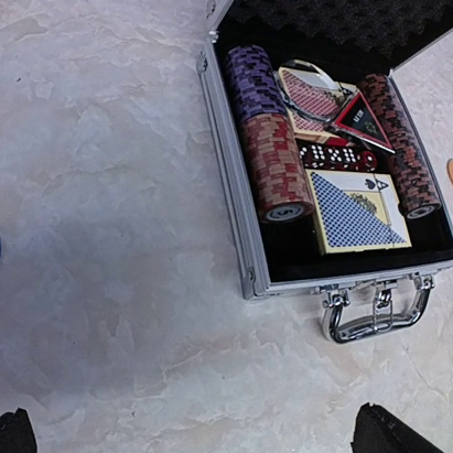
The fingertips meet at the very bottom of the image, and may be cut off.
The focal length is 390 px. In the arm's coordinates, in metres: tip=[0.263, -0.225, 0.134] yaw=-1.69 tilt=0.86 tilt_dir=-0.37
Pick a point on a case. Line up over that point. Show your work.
Case: pixel (356, 27)
Spot straight below the gripper: (129, 409)
Gap right in the picture ≈ 0.175 m
Gap up in the picture ≈ 0.295 m
Picture right, in the arm's axes = (cos(yaw), sin(yaw)) = (cos(-1.69), sin(-1.69)) = (-0.119, -0.993)
Picture up, in the arm's axes = (-sin(yaw), cos(yaw)) = (0.993, -0.119)
Move = gap right · picture right + gap up · picture up = 0.175 · (-0.119, -0.993) + 0.295 · (0.993, -0.119) = (0.272, -0.209) m
New position = tip + move = (0.263, -0.225) + (0.272, -0.209) = (0.535, -0.434) m
Distance to move = √(0.272² + (-0.209)²) = 0.343 m
Lined up already (within 0.02 m)? 0.343 ≥ 0.02, so no
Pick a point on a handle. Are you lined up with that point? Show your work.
Handle: pixel (383, 322)
Spot straight below the gripper: (129, 409)
Gap right in the picture ≈ 0.180 m
Gap up in the picture ≈ 0.050 m
Picture right, in the arm's axes = (cos(yaw), sin(yaw)) = (cos(-1.69), sin(-1.69)) = (-0.119, -0.993)
Picture up, in the arm's axes = (-sin(yaw), cos(yaw)) = (0.993, -0.119)
Move = gap right · picture right + gap up · picture up = 0.180 · (-0.119, -0.993) + 0.050 · (0.993, -0.119) = (0.028, -0.185) m
New position = tip + move = (0.263, -0.225) + (0.028, -0.185) = (0.291, -0.410) m
Distance to move = √(0.028² + (-0.185)²) = 0.187 m
Lined up (within 0.02 m)? 0.187 ≥ 0.02, so no
